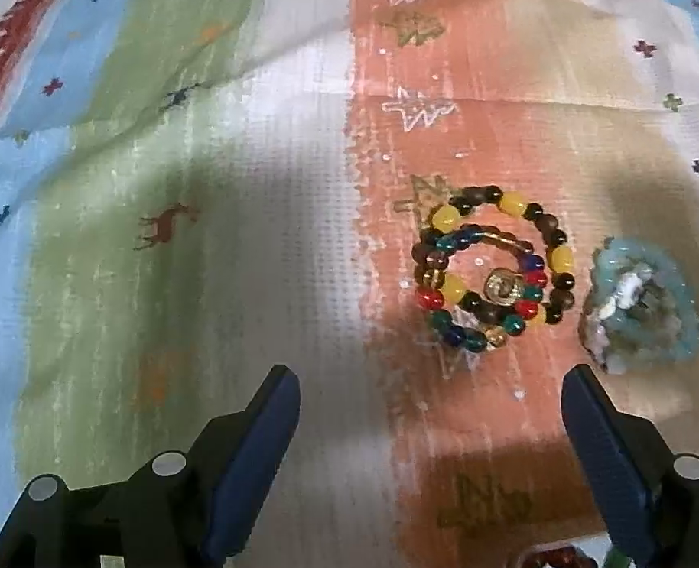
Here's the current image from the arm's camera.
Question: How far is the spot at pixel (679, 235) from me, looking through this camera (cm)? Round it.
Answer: It's roughly 22cm from the lens.

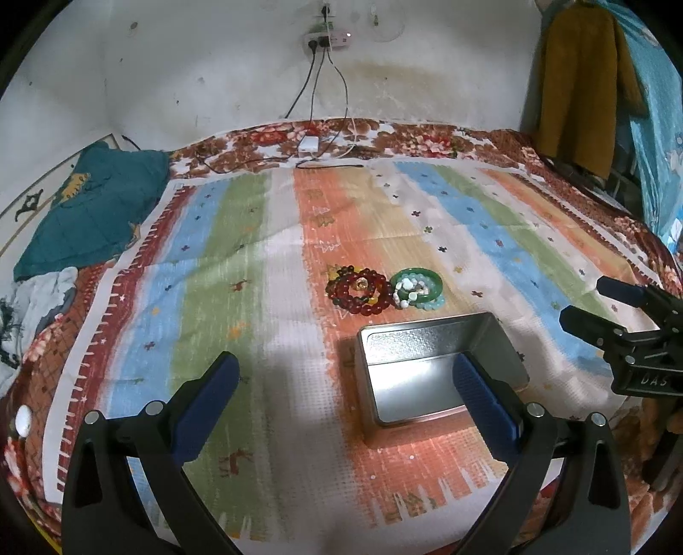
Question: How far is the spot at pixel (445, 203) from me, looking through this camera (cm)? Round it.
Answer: It's roughly 54cm from the lens.

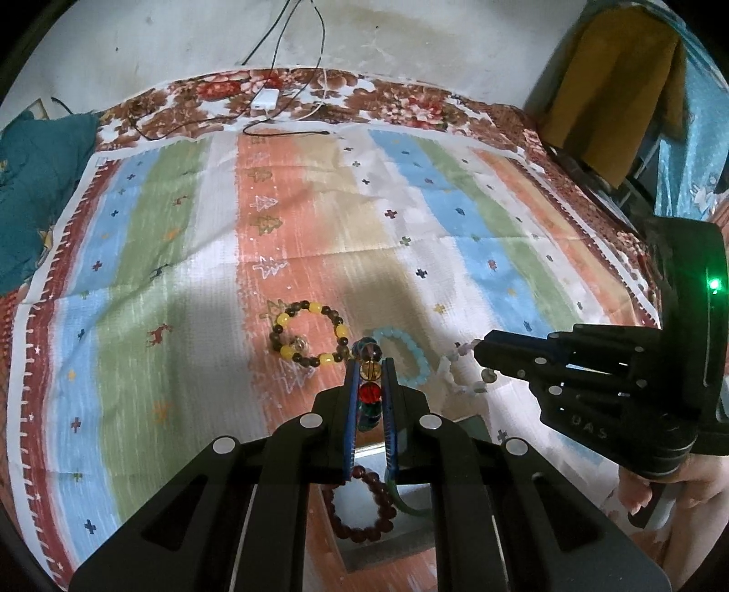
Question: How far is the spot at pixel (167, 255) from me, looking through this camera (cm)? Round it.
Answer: It's roughly 29cm from the lens.

